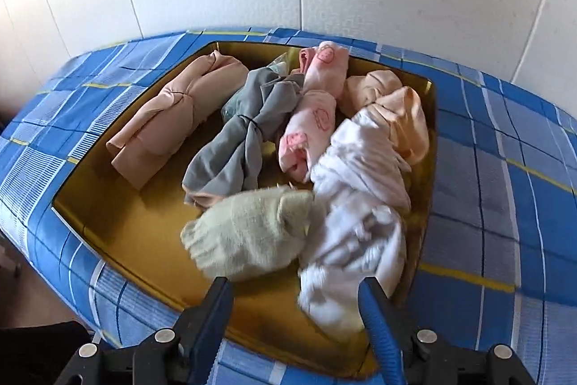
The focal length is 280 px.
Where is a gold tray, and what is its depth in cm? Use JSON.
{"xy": [136, 219], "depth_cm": 22.6}
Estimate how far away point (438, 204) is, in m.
0.222
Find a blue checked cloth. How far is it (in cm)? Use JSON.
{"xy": [524, 209], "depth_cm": 21.3}
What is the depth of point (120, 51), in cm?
47.5
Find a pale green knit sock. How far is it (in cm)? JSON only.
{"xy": [252, 239], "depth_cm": 15.3}
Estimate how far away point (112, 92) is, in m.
0.371
